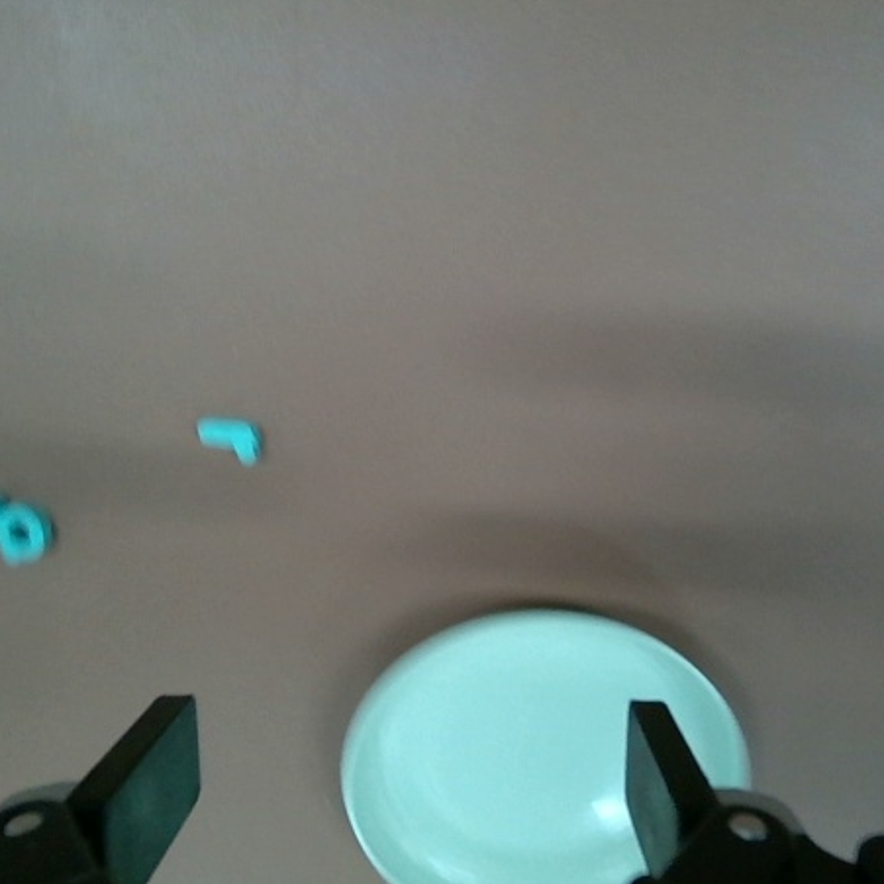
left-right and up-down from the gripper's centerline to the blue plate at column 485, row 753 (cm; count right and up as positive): 2, -13
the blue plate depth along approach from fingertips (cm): 21
